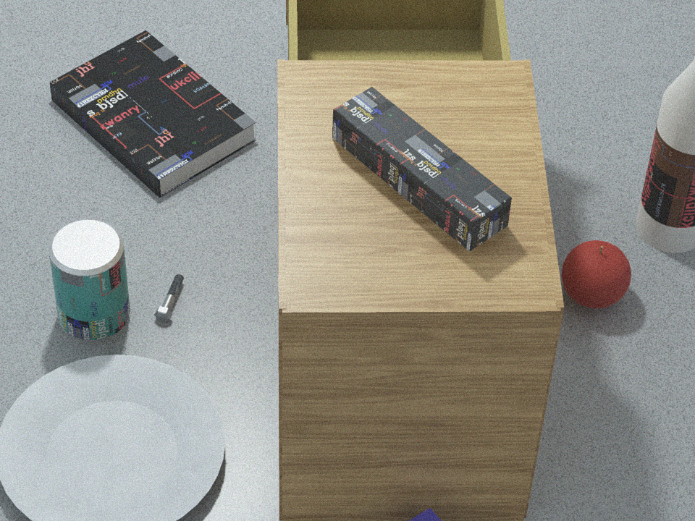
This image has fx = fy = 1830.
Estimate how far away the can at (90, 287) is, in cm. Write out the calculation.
True size ≈ 12.6 cm
Edge pixels: (82, 220), (97, 340)
Size in pixels = √((97 - 82)² + (340 - 220)²) = 121 px
Distance from the camera = focal length × true size / size in pixels = 1830 × 12.6 / 121 = 190.6 cm
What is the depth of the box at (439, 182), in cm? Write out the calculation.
True size ≈ 18.1 cm
Edge pixels: (344, 103), (498, 231)
Size in pixels = √((498 - 344)² + (231 - 103)²) = 200 px
Distance from the camera = focal length × true size / size in pixels = 1830 × 18.1 / 200 = 165.6 cm
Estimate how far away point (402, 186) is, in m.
1.57
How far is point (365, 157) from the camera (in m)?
1.60
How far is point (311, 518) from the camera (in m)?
1.73
